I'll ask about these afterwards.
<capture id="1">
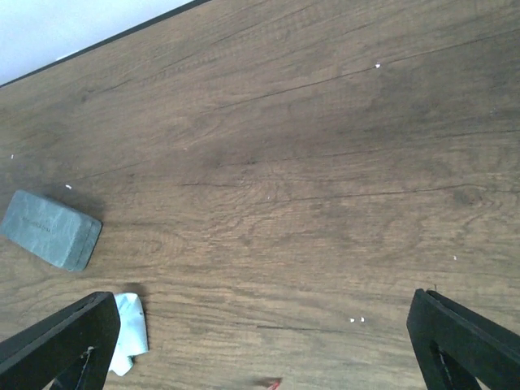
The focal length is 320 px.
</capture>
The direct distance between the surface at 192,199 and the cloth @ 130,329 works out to 146 mm.
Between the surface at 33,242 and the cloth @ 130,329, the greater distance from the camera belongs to the surface at 33,242.
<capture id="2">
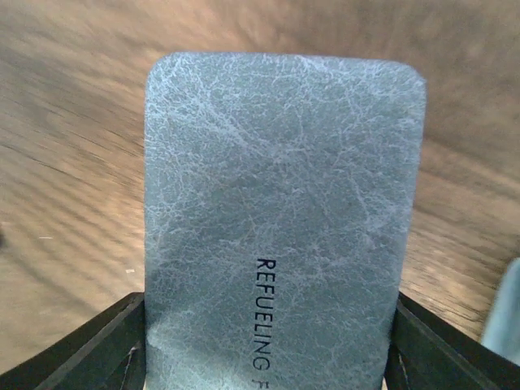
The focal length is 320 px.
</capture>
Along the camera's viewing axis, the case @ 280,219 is 75 mm out.
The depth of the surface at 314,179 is 72 mm.
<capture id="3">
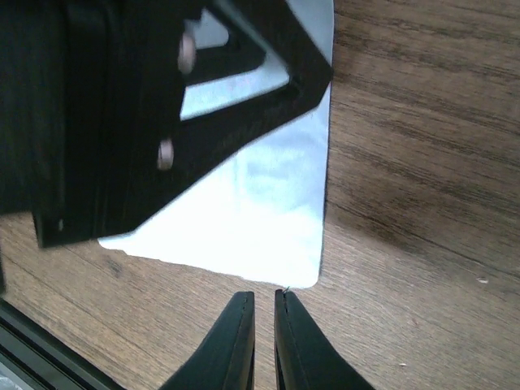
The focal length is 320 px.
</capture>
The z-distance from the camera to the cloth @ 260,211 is 144 mm.
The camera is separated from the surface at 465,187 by 110 mm.
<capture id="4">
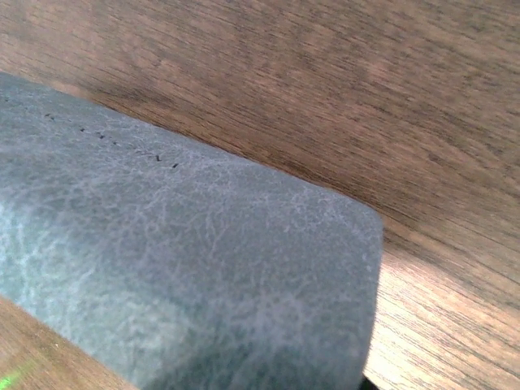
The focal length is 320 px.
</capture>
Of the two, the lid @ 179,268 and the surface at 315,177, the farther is the surface at 315,177.
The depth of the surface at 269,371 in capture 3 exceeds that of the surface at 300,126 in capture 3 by 32 mm.
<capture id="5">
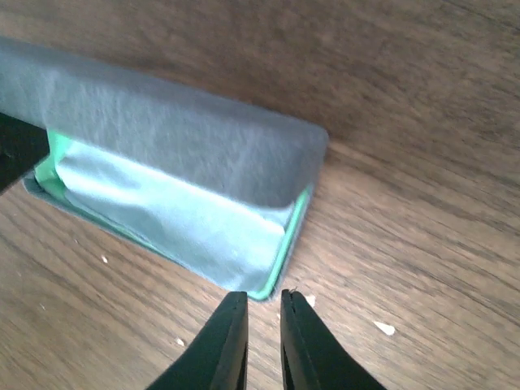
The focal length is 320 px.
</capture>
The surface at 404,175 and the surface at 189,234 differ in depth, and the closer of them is the surface at 404,175.
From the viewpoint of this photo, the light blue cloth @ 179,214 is 162 mm away.
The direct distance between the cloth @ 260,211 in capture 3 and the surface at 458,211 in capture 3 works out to 77 mm.
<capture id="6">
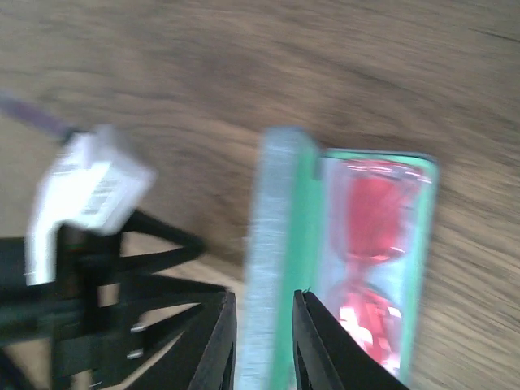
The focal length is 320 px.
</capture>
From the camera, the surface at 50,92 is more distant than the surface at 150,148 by 58 mm.
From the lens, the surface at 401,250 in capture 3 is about 123 mm away.
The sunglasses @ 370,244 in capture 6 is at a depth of 204 mm.
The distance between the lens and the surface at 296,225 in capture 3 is 139 mm.
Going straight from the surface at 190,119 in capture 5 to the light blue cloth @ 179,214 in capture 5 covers 97 mm.
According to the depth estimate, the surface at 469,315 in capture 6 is 182 mm from the camera.
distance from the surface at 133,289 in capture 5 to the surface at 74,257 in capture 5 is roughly 48 mm
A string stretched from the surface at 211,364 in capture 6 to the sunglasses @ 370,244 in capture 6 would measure 162 mm.
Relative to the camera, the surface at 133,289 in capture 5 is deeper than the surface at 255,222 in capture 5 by 47 mm.
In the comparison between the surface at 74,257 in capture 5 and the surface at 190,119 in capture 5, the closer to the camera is the surface at 190,119 in capture 5.
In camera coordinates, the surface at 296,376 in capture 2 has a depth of 81 mm.
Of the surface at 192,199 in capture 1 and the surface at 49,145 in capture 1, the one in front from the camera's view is the surface at 192,199 in capture 1.
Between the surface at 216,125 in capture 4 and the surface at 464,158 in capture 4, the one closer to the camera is the surface at 464,158 in capture 4.
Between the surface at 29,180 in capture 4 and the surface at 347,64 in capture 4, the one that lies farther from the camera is the surface at 347,64 in capture 4.
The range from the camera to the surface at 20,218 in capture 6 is 359 mm.
